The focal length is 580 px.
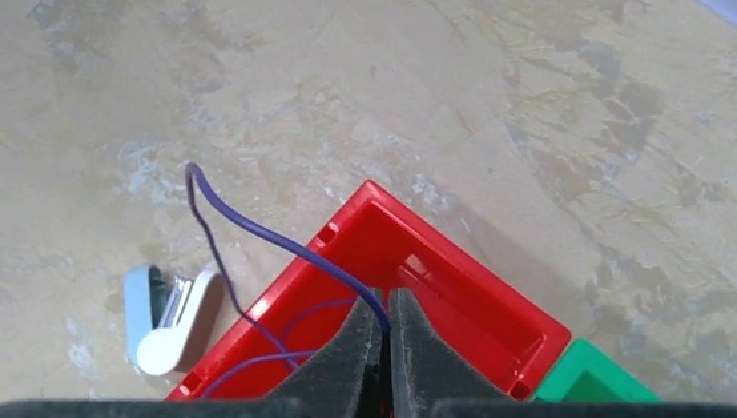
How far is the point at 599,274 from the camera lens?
330 mm

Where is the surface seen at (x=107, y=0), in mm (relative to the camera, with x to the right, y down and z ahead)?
(-193, -154, 443)

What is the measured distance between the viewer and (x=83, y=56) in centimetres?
42.6

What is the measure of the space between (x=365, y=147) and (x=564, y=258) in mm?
142

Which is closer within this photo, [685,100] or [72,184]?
[685,100]

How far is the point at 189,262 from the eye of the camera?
14.20 inches

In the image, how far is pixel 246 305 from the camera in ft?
1.138

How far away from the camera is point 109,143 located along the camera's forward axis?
39.8 centimetres

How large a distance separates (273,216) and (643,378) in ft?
0.774

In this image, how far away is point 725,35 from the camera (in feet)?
1.237

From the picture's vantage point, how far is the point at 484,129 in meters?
0.371

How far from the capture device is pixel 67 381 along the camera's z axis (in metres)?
0.343

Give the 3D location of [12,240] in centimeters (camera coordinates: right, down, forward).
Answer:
(-23.0, 2.1, 38.0)

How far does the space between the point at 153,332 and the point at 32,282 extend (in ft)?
0.350

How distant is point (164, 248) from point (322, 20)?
0.623 feet

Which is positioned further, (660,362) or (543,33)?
(543,33)
